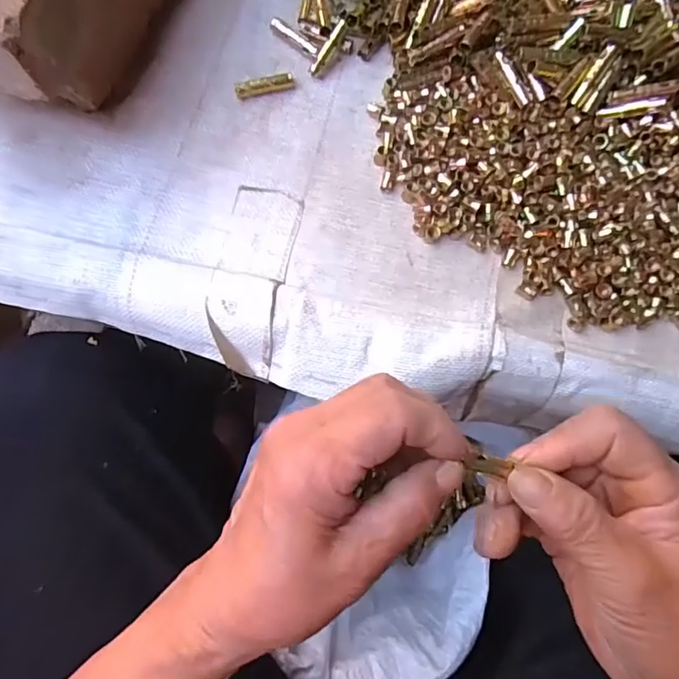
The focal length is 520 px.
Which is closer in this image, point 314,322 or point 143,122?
point 314,322

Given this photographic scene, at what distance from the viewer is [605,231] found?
1.035 ft

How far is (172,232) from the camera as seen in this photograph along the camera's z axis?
323mm

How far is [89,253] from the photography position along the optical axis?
32.2 centimetres

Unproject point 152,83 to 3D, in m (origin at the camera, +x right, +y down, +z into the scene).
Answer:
(-0.128, -0.175, 0.349)

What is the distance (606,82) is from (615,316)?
15.3cm

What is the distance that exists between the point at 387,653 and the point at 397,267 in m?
0.313

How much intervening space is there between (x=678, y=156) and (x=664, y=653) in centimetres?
28.5

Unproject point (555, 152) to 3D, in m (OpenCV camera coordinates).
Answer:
(0.139, -0.121, 0.328)

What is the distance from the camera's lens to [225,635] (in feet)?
0.667

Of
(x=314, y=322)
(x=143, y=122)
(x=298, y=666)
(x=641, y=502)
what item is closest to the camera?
(x=641, y=502)

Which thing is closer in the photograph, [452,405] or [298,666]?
[452,405]

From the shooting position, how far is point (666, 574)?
0.195 metres

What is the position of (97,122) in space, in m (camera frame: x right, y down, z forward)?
(-0.162, -0.145, 0.342)

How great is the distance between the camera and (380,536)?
0.201 m

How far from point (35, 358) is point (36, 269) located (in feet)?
0.181

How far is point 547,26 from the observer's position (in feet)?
1.087

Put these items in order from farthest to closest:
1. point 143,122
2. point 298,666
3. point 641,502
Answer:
point 298,666 → point 143,122 → point 641,502

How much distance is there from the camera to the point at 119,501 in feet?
1.043

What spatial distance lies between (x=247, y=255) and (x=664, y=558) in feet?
0.834

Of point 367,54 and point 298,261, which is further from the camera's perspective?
point 367,54

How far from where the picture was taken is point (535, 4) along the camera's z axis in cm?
33.5

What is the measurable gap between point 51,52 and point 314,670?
0.437 meters
